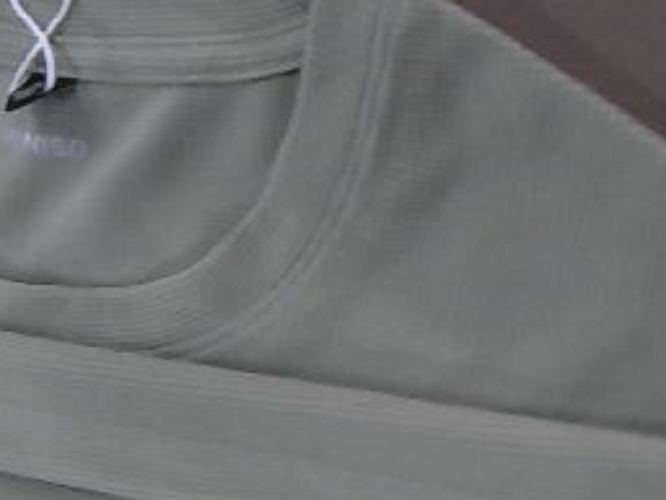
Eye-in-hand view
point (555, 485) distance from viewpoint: 0.289 m
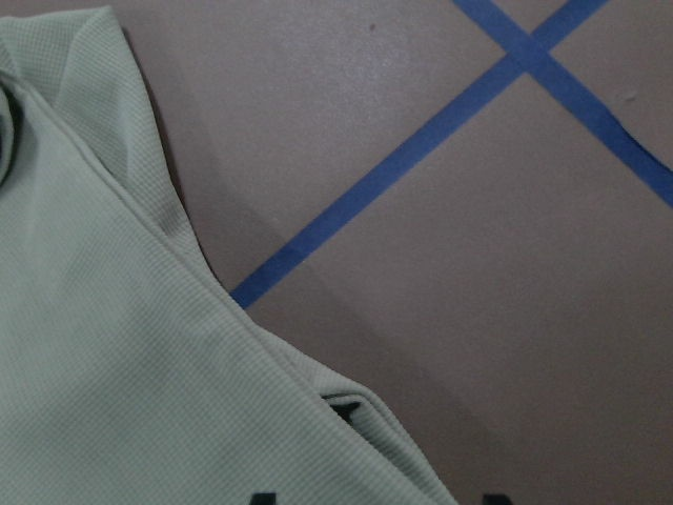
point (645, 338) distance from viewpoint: 0.157 m
